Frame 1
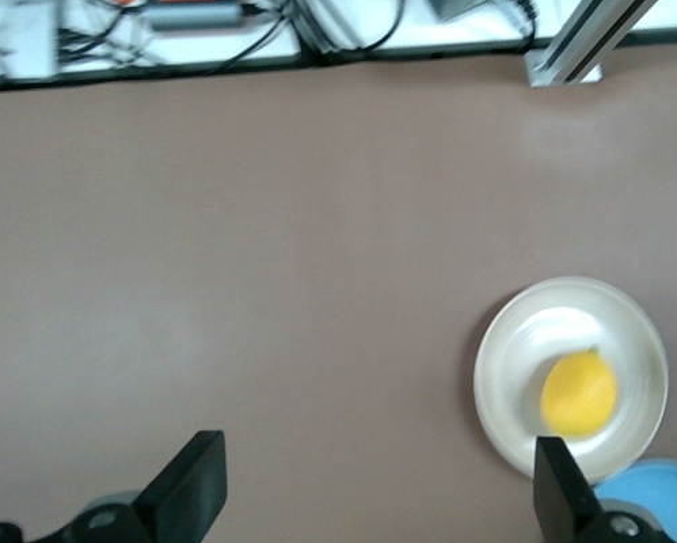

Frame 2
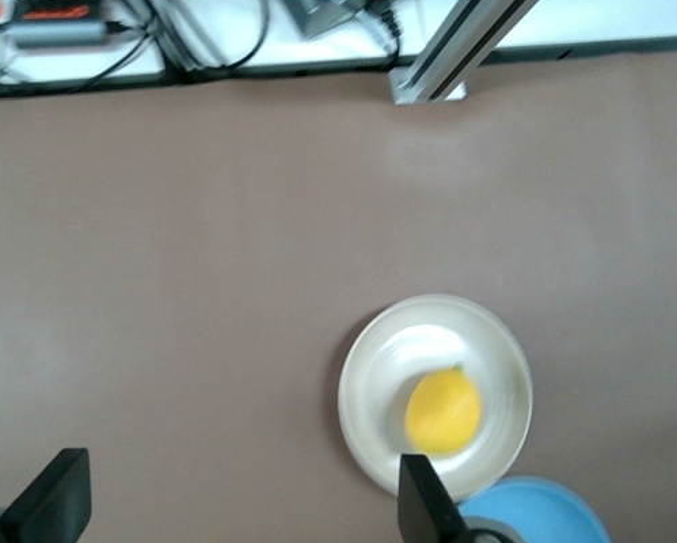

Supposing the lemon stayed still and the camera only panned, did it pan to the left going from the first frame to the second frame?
no
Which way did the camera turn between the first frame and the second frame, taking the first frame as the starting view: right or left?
right
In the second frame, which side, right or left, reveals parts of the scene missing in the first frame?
right
